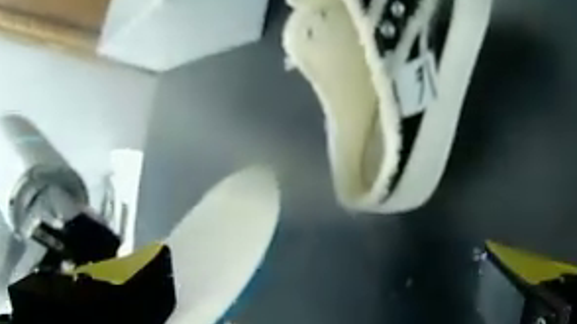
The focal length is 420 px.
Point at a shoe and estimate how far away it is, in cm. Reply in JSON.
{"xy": [387, 24], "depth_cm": 24.4}
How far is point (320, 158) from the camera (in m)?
0.392
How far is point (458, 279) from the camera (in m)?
0.259
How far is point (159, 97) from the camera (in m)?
0.768
